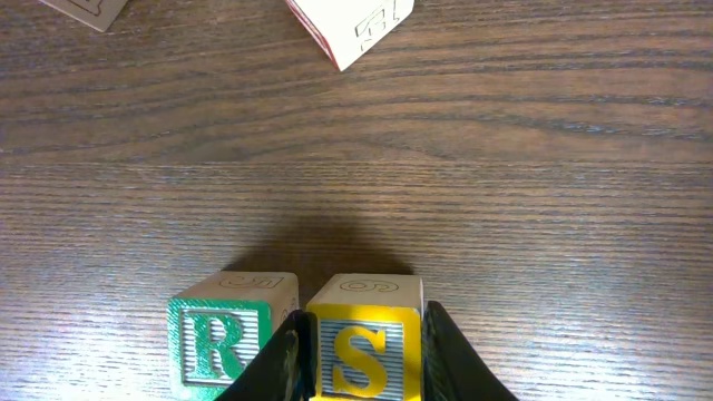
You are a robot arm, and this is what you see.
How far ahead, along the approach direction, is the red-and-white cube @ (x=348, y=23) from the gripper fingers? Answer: 0.035 m.
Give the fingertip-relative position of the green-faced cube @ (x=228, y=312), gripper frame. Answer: Left: 0.034 m; up: 0.001 m; forward: 0.004 m.
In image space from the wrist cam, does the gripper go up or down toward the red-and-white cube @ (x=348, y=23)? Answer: Up.
